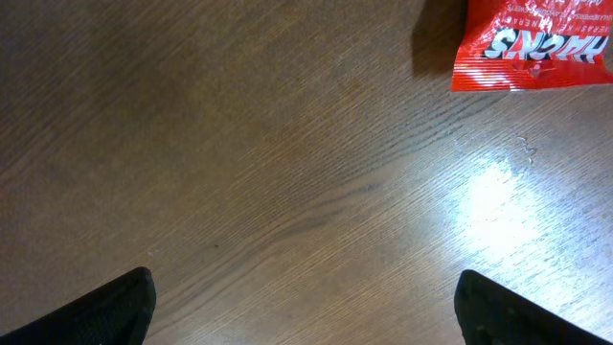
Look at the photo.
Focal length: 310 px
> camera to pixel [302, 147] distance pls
It's roughly 23.9cm from the lens.
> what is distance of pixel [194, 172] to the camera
Approximately 24.2cm.
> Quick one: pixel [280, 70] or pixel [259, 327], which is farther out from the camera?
That's pixel [259, 327].
